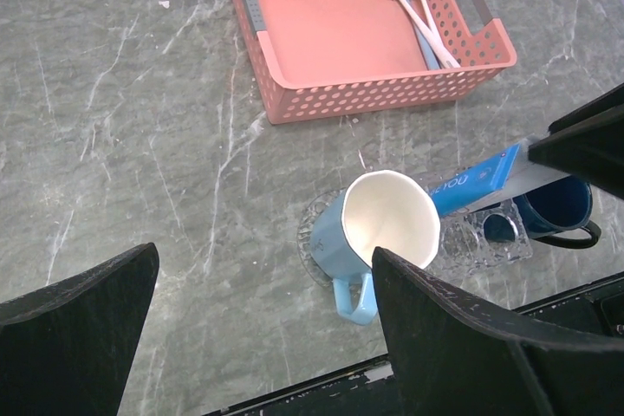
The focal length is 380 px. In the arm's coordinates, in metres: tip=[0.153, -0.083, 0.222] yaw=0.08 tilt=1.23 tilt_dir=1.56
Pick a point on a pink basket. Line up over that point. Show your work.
Pink basket: at (334, 49)
Spot straight below the gripper: (212, 302)
Error right in the picture ≈ 0.127 m
Error up in the picture ≈ 0.311 m
Picture right, in the arm's axes = (cos(yaw), sin(yaw)) = (cos(0.08), sin(0.08)) = (0.997, 0.080)
Picture up, in the arm's axes = (-sin(yaw), cos(yaw)) = (-0.080, 0.997)
Move = error right × picture right + error up × picture up = 0.127 × (0.997, 0.080) + 0.311 × (-0.080, 0.997) = (0.102, 0.320) m
Goal = tip + move = (0.153, -0.083) + (0.102, 0.320) = (0.255, 0.237) m
Length of the move = √(0.102² + 0.320²) = 0.336 m
Lined up before the move (within 0.02 m)? 0.336 ≥ 0.02, so no
